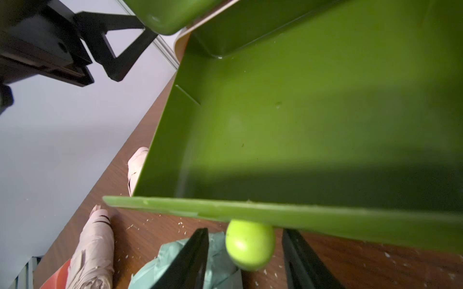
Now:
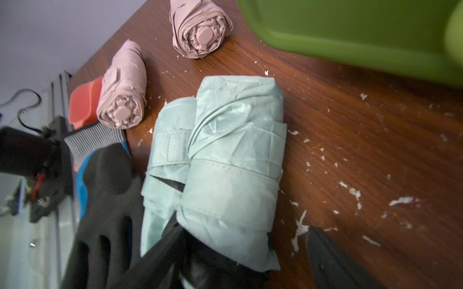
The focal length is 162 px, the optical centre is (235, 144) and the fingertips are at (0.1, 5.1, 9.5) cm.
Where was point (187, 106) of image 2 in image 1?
[149, 274]
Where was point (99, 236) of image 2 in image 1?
out of view
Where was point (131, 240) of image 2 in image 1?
out of view
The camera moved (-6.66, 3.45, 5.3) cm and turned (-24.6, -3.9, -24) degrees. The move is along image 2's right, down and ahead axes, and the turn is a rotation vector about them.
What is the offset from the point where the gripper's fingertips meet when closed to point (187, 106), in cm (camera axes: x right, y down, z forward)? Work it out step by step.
In image 1: (149, 274)
Lens distortion: small, but non-square pixels can throw off triangulation
Estimated depth ≈ 15.6 cm
Right of the camera ≈ -4.6 cm
Down from the camera ≈ -3.4 cm
Offset = (right, down, depth) - fingertips = (-4.6, -3.4, 15.6) - (0.1, 5.1, 9.5) = (-4.7, -8.5, 6.1) cm
Between the fingers? no
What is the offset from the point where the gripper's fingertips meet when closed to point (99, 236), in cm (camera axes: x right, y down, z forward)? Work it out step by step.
In image 1: out of view, so can't triangulate
Estimated depth ≈ 17.2 cm
Right of the camera ≈ -14.5 cm
Down from the camera ≈ 9.1 cm
Offset = (right, down, depth) - fingertips = (-14.5, 9.1, 17.2) - (0.1, 5.1, 9.5) = (-14.6, 4.0, 7.7) cm
Between the fingers? no
